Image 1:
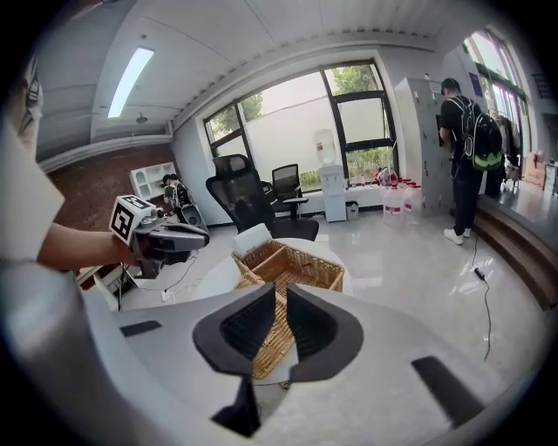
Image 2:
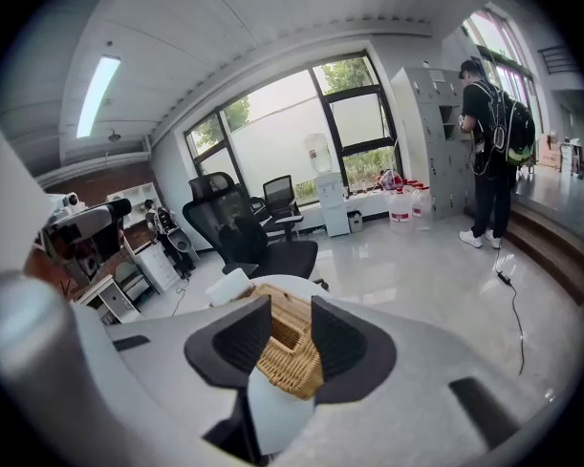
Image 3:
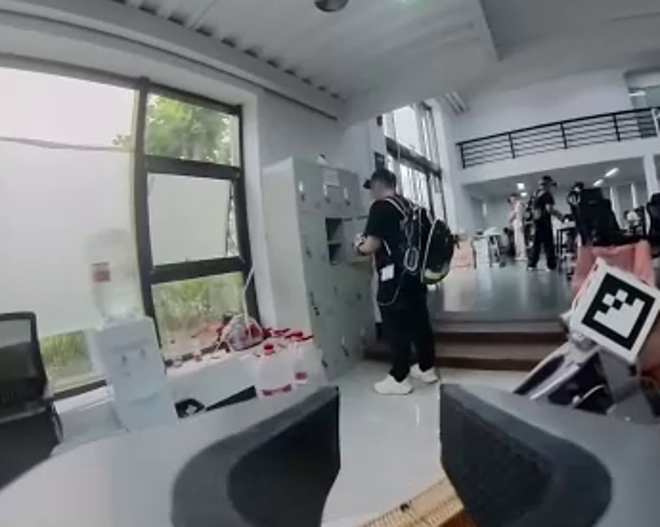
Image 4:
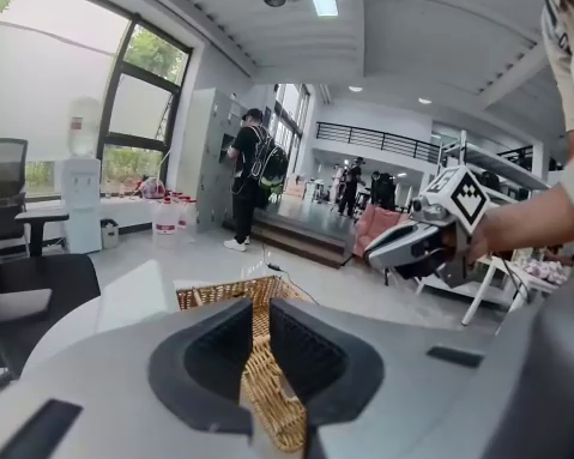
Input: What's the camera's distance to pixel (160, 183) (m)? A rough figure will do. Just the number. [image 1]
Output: 2.4
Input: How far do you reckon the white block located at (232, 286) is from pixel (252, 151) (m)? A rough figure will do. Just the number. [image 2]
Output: 2.6
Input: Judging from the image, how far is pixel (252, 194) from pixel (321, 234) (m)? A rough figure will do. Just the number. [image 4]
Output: 1.4
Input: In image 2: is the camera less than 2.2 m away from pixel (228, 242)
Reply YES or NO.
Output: YES
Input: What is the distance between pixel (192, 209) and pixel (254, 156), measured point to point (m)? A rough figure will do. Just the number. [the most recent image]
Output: 1.0
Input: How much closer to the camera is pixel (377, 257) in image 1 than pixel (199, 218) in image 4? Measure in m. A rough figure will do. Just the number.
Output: 1.1
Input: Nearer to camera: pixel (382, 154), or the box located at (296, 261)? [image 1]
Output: box located at (296, 261)
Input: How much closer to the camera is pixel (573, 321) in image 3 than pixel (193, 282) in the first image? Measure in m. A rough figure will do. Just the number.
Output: 1.2
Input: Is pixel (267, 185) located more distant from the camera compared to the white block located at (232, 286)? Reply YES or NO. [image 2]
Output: YES
